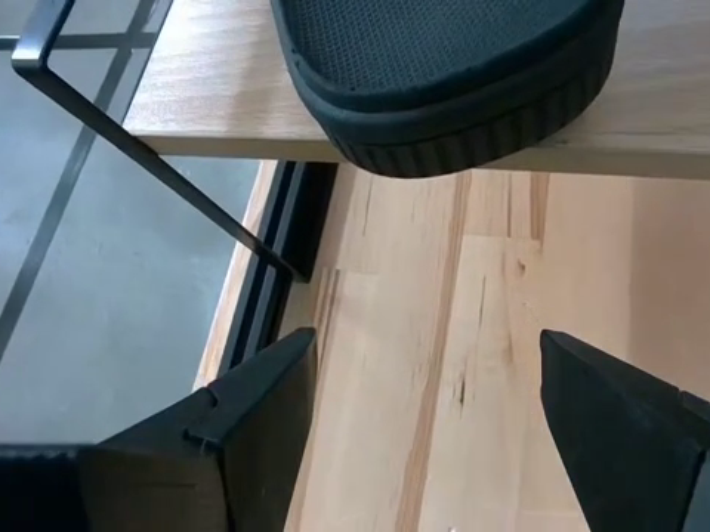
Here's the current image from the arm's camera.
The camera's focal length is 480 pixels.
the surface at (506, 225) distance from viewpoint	0.263 m
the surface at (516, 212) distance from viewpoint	0.263 m
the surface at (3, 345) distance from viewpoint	1.512 m
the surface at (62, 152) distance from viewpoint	1.735 m
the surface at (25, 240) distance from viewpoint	1.638 m
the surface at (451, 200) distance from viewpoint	0.278 m
